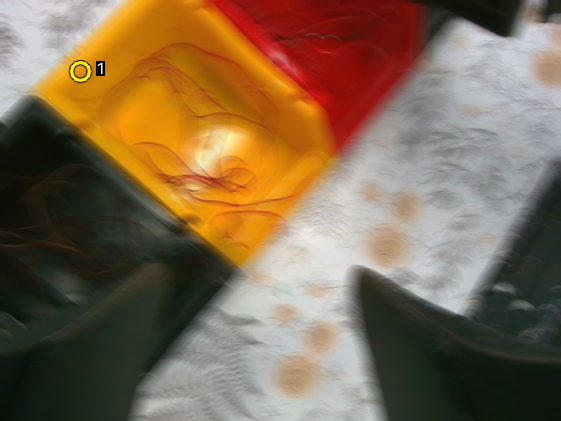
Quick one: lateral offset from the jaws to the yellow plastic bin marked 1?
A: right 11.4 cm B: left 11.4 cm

B: left 11.4 cm

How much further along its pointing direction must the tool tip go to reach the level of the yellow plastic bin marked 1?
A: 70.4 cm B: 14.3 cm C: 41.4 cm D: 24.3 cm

B: 14.3 cm

